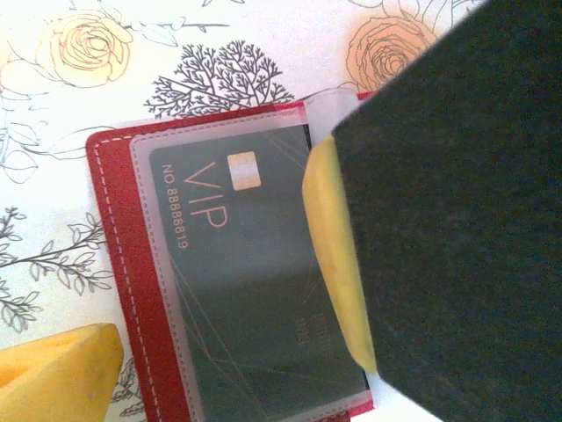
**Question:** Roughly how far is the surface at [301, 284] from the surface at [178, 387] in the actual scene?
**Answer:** Around 0.046 m.

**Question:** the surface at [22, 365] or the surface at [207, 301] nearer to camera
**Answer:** The surface at [22, 365].

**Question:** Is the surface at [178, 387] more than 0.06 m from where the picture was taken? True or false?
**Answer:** True.

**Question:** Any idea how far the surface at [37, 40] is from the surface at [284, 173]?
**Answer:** Around 0.087 m.

